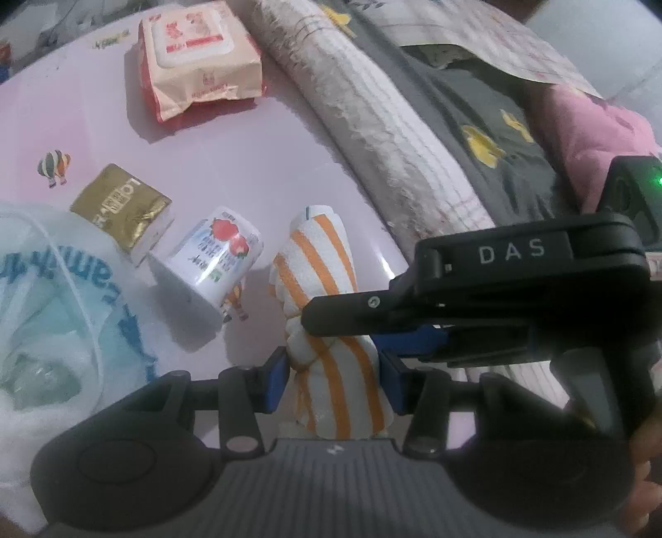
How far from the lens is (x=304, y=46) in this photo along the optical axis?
0.23 metres

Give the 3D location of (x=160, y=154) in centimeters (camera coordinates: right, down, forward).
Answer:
(-15.2, -11.2, 22.6)

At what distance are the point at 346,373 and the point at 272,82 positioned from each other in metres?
0.30

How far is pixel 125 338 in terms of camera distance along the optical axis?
0.15m

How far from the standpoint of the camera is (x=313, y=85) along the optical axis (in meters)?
0.24

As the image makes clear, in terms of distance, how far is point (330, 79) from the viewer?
0.23 m

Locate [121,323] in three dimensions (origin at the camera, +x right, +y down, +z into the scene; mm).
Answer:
(-125, 25, 151)

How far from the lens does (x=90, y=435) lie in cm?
5.0

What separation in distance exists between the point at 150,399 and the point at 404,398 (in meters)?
0.08

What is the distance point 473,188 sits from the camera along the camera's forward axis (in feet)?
0.85

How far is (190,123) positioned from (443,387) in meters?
0.29

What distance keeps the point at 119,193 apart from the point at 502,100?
54.3cm

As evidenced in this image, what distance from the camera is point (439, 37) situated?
29.5 cm

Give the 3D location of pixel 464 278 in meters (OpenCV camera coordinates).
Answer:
(0.039, -0.001, 0.086)

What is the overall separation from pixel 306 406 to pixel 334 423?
1.5 cm

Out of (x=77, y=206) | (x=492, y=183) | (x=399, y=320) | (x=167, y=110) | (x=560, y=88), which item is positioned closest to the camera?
(x=399, y=320)

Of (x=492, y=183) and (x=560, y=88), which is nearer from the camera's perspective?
(x=492, y=183)

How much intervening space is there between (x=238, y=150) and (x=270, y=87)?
0.300ft

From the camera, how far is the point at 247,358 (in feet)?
0.70

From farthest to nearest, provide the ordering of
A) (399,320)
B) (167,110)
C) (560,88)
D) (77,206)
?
(560,88)
(167,110)
(77,206)
(399,320)

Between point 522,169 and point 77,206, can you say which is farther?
point 522,169

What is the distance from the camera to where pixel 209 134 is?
24.4cm

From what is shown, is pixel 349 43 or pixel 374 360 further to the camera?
pixel 349 43
